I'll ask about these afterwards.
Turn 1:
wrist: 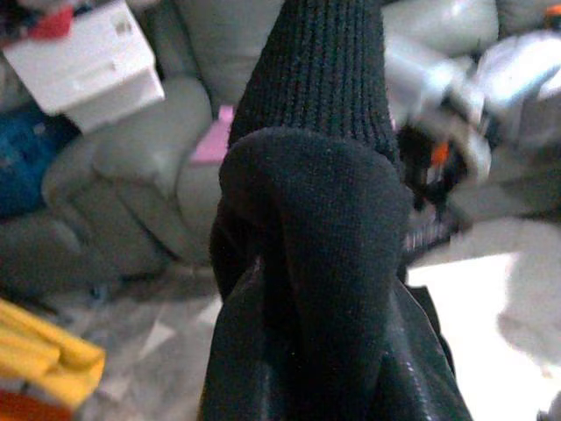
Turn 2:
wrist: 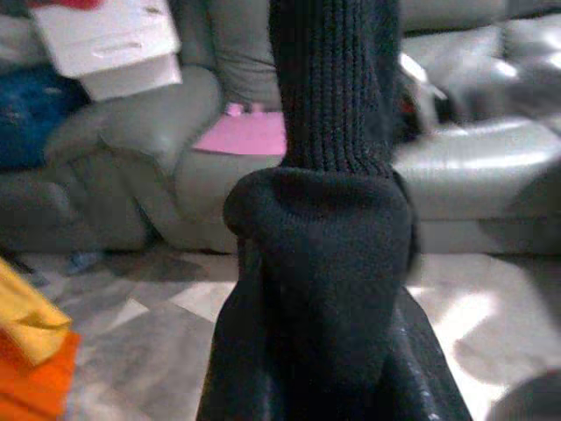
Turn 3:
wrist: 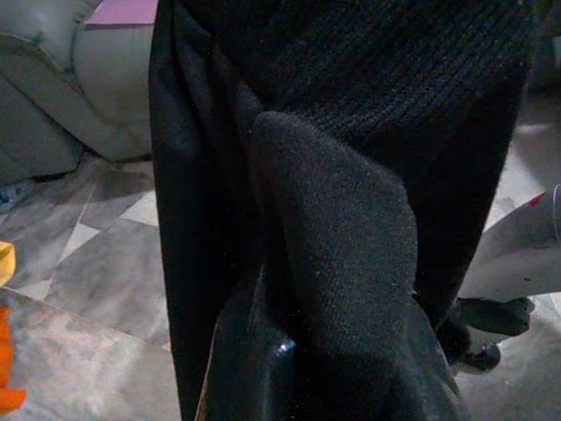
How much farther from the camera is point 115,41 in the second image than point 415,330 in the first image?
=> 98.7 cm
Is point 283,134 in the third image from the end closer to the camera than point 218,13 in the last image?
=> yes
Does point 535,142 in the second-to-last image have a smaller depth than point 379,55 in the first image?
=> no
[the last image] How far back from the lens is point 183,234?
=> 10.3 cm
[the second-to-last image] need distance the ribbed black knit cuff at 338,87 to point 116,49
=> 120.9 cm
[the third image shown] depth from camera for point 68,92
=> 87.4 cm
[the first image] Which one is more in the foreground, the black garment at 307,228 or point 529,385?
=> the black garment at 307,228
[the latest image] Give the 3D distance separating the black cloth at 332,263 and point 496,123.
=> 4.2 cm
